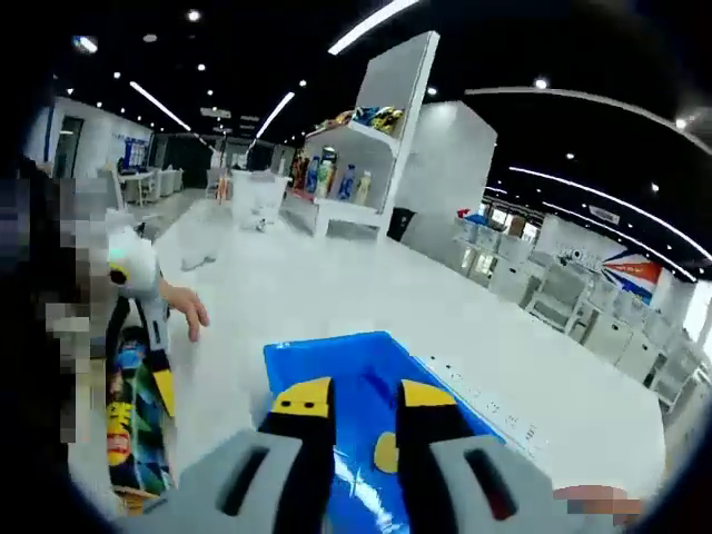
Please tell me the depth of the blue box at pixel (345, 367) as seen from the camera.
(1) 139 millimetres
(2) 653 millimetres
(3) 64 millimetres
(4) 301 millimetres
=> (4) 301 millimetres
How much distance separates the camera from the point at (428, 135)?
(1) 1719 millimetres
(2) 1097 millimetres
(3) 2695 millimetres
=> (3) 2695 millimetres
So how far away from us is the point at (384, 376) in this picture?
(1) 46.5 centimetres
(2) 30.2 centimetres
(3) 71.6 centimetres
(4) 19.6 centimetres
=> (2) 30.2 centimetres
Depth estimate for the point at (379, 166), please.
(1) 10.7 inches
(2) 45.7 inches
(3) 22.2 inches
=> (2) 45.7 inches
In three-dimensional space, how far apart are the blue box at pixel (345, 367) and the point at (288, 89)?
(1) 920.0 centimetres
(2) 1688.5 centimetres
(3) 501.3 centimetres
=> (3) 501.3 centimetres
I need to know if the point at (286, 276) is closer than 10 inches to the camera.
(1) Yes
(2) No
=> (2) No
